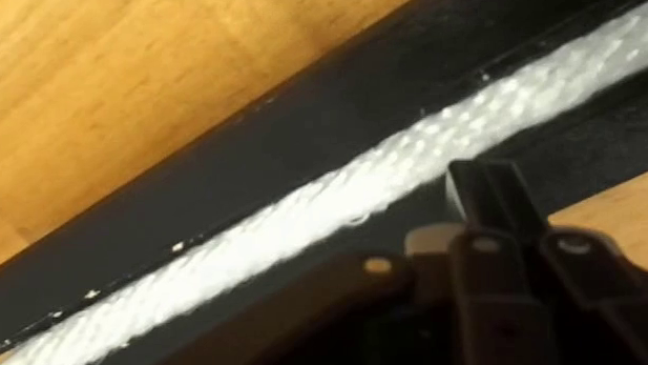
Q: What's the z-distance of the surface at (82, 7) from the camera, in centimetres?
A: approx. 27.8 centimetres
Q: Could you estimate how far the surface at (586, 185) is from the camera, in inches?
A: approx. 7.8 inches
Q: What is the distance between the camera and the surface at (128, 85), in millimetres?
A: approx. 291 millimetres
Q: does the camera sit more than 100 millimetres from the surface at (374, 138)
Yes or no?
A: yes
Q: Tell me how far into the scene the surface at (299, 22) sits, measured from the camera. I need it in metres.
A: approx. 0.258 metres
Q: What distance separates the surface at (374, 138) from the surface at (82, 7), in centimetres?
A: approx. 13.2 centimetres
